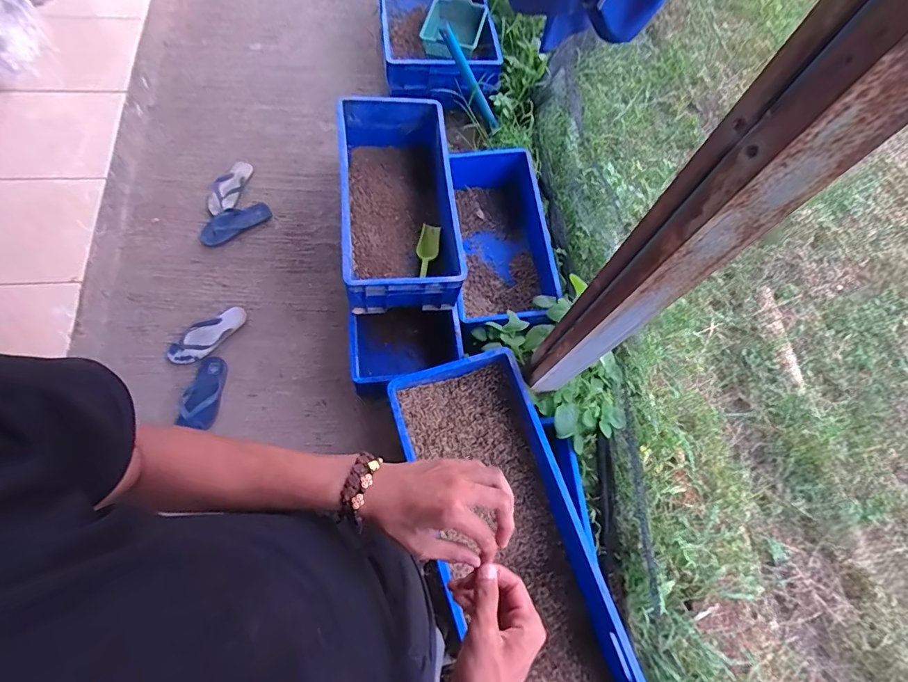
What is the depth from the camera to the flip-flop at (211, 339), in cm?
143.0
